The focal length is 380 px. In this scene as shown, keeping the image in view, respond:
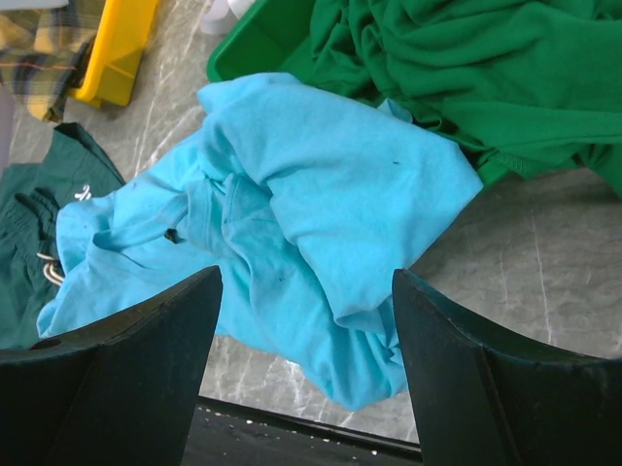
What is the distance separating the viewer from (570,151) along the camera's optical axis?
0.580 ft

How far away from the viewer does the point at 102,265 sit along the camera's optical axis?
42.6cm

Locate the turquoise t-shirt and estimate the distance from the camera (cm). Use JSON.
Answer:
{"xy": [320, 193], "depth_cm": 25.2}

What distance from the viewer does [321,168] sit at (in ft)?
0.818

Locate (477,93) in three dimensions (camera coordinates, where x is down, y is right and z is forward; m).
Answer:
(-0.076, 0.088, 0.211)

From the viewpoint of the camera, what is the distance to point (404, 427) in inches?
11.05

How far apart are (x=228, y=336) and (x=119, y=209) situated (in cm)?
20.4

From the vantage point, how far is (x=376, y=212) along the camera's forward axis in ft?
0.757

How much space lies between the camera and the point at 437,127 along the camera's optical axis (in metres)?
0.250

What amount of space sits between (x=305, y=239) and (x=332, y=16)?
18.8 centimetres

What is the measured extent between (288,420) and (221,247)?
162mm

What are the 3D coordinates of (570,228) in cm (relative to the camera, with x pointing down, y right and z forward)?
(-0.2, 16.2, 24.3)

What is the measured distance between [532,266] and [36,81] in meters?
0.559

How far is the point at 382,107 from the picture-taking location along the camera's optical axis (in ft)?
0.834

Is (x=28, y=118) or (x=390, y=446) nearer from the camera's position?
(x=390, y=446)

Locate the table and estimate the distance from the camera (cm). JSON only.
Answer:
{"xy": [544, 262], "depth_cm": 24.8}

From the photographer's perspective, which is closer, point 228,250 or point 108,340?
point 108,340

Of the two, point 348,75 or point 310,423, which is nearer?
point 348,75

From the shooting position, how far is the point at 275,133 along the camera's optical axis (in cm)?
26.9
